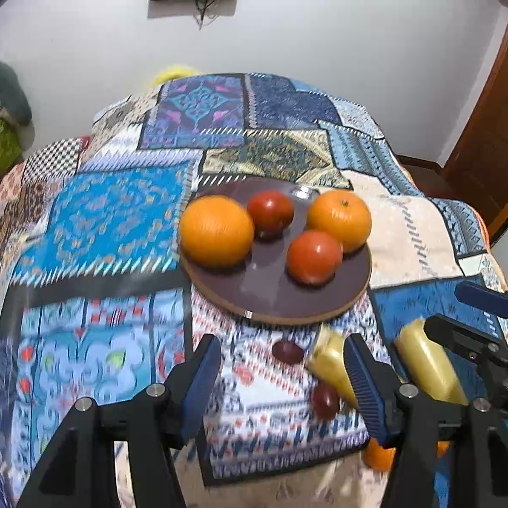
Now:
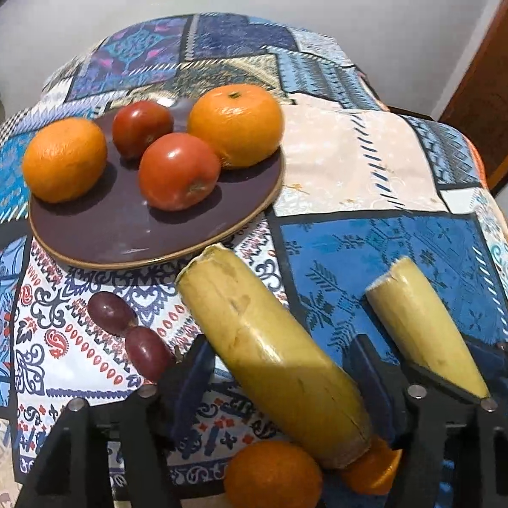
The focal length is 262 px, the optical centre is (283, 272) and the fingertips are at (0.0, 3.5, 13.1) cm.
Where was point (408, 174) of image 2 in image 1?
[439, 251]
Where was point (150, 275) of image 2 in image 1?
[304, 326]
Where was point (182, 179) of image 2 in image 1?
[327, 266]
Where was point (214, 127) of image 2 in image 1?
[336, 227]
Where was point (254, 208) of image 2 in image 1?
[362, 284]
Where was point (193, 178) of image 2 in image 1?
[332, 266]
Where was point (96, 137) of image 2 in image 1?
[247, 221]
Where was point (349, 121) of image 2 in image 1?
[401, 212]
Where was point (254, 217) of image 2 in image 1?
[363, 291]
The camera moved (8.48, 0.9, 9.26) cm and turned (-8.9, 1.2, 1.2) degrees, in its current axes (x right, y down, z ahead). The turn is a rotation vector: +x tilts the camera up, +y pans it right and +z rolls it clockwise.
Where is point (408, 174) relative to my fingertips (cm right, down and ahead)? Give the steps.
Match in image 1: (439, 251)
Lens distortion: too large to triangulate
Depth by eye ≈ 20.7 cm
Right of the camera ≈ 11.4 cm
Down from the camera ≈ -8.9 cm
From the fingertips = (right, down, depth) − fingertips = (11.4, -8.9, 20.7) − (0.0, 3.5, 13.1) = (11.4, -12.4, 7.6) cm
Is that point where the fingertips would close? no
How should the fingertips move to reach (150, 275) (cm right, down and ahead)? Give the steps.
Match in image 1: (304, 326)
Lens distortion: too large to triangulate
Depth by eye ≈ 12.5 cm
Right of the camera ≈ -7.0 cm
Down from the camera ≈ 0.1 cm
From the fingertips = (right, down, depth) − fingertips = (-7.0, 0.1, 12.5) − (0.0, 3.5, 13.1) = (-7.0, -3.4, -0.6) cm
Is that point where the fingertips would close? no
